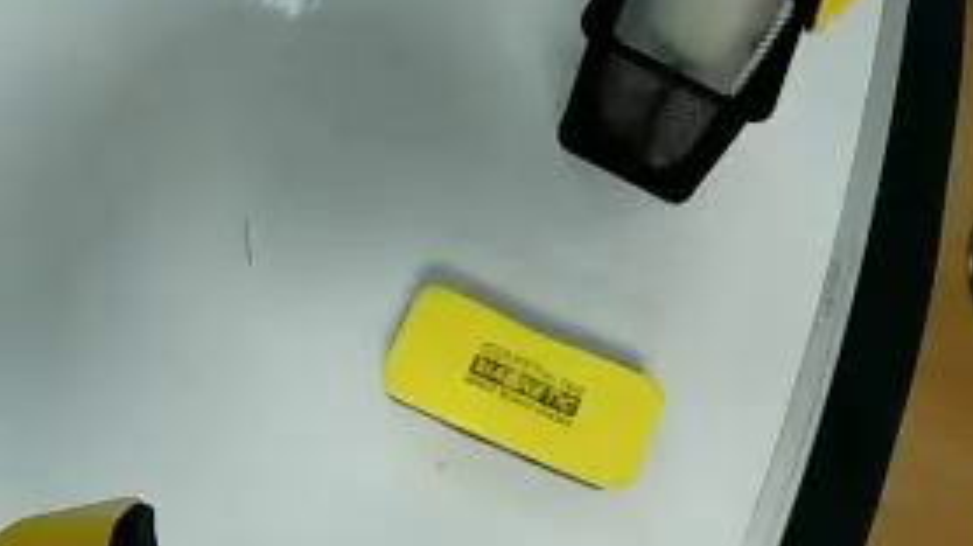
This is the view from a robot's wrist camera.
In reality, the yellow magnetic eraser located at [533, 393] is 4.8 centimetres wide.
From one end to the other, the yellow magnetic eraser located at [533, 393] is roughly 10.9 centimetres.
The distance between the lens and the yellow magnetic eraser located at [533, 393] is 28.3 centimetres.
